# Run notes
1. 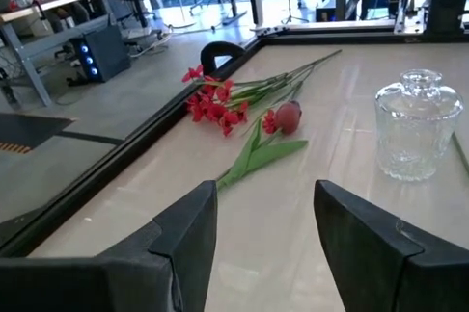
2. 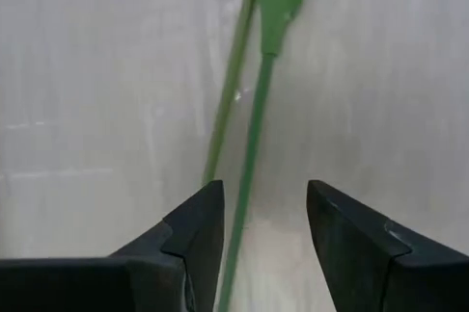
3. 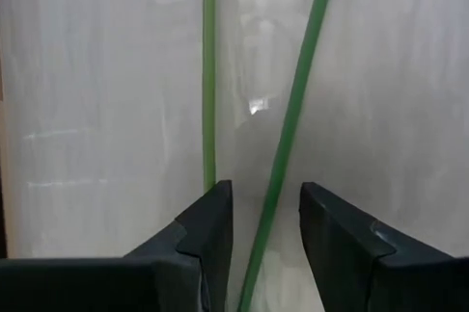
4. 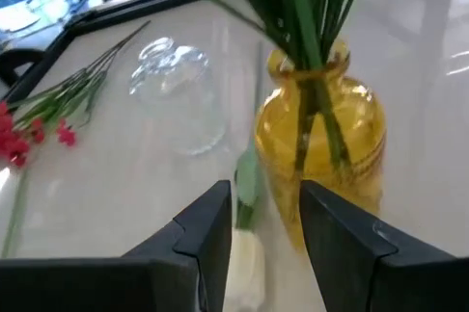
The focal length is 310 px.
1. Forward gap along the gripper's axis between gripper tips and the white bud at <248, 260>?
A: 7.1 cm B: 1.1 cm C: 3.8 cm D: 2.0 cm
A
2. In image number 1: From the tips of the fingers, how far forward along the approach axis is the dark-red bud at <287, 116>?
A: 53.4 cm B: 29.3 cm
B
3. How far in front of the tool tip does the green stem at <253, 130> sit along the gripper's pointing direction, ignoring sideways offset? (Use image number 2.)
1.7 cm.
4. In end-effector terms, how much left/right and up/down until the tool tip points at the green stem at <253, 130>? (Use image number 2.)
Left: 0.4 cm, then up: 1.8 cm.
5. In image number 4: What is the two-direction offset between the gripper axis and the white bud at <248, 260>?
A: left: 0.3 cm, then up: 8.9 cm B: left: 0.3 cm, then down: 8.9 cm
B
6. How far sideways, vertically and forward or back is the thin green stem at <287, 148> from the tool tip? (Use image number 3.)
Right: 0.7 cm, then up: 1.7 cm, then forward: 0.1 cm.
